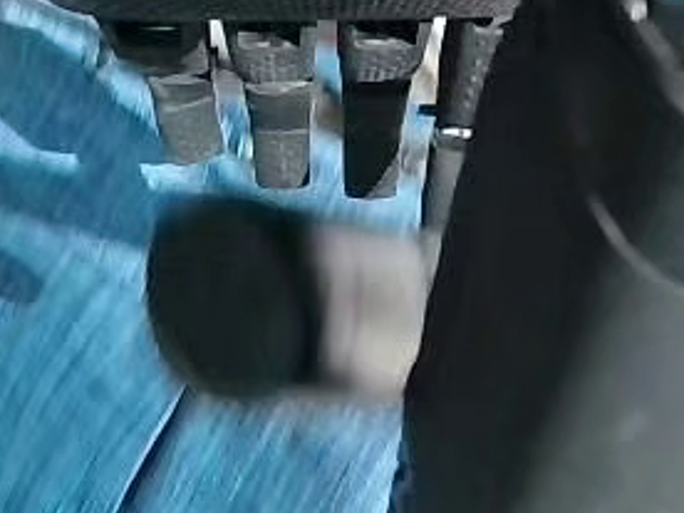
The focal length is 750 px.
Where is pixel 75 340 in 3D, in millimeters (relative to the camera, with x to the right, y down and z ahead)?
(-101, 31, 288)

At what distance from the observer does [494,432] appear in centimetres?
6.6

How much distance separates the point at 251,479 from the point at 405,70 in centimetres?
13.8

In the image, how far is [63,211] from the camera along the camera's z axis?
302 mm

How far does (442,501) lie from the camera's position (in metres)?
0.075

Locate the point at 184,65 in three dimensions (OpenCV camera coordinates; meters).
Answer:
(-0.029, -0.036, 0.140)

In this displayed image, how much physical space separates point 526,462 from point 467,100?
7.9cm

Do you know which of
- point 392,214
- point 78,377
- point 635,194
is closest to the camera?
point 635,194

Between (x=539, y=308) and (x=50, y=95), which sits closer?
(x=539, y=308)

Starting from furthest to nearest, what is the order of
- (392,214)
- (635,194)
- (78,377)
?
(78,377)
(392,214)
(635,194)

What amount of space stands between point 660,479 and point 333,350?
8.5 cm

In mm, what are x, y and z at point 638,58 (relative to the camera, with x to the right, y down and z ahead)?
(20, -13, 49)

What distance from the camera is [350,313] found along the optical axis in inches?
5.51

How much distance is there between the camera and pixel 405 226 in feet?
0.535

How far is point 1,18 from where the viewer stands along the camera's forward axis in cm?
33.1

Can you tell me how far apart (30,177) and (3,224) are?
0.094 ft

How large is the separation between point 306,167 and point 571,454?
0.136 m

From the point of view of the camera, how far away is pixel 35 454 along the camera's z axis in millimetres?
298

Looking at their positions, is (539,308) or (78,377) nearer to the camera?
(539,308)

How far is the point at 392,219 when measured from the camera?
0.166 m

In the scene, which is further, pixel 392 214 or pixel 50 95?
pixel 50 95

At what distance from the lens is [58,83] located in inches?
12.00

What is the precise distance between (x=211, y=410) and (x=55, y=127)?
14.4cm
